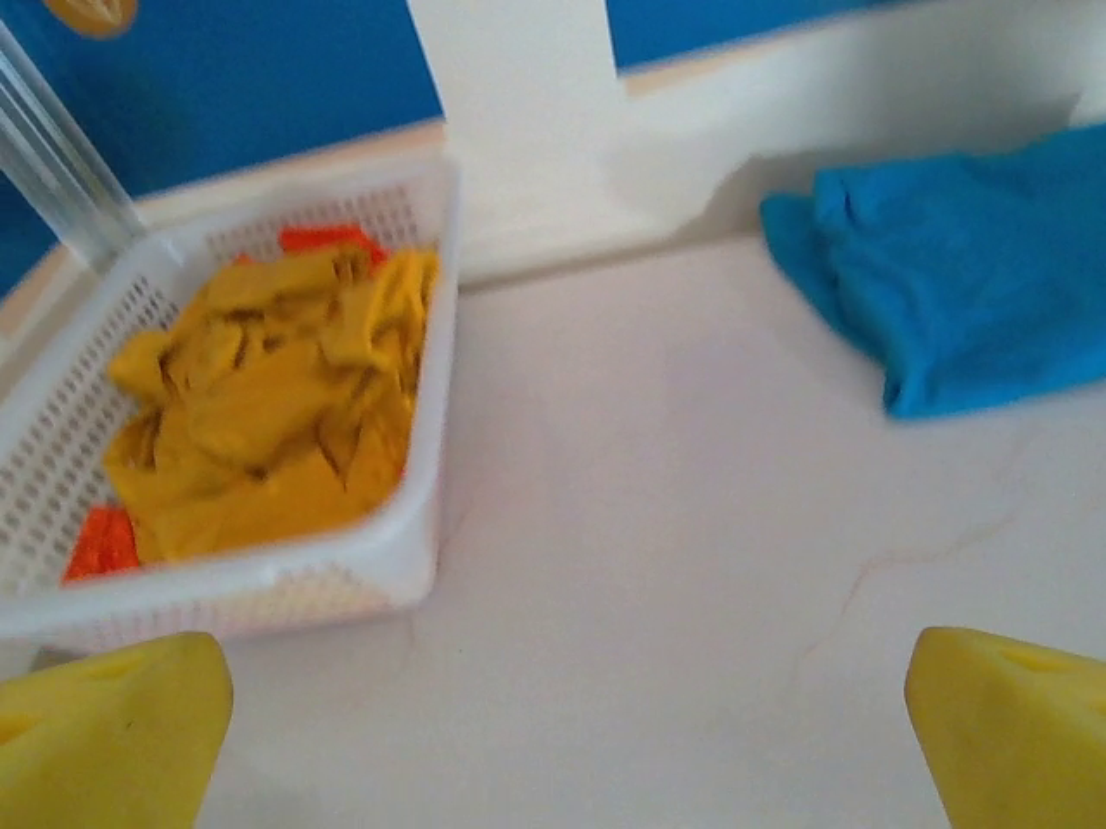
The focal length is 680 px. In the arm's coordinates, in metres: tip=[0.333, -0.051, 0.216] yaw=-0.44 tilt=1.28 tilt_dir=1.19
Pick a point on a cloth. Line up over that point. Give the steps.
Cloth: at (958, 266)
Where the gripper would land: below the image
Error right in the image ≈ 0.205 m
Error up in the image ≈ 0.308 m
Image right, in the arm's axes = (cos(yaw), sin(yaw)) = (cos(-0.44), sin(-0.44)) = (0.905, -0.426)
Image up, in the arm's axes = (-sin(yaw), cos(yaw)) = (0.426, 0.905)
Move = error right × image right + error up × image up = 0.205 × (0.905, -0.426) + 0.308 × (0.426, 0.905) = (0.317, 0.191) m
Target = tip + move = (0.333, -0.051) + (0.317, 0.191) = (0.650, 0.140) m
Length of the move = √(0.317² + 0.191²) = 0.370 m
Lined up already (within 0.02 m)? 0.370 ≥ 0.02, so no
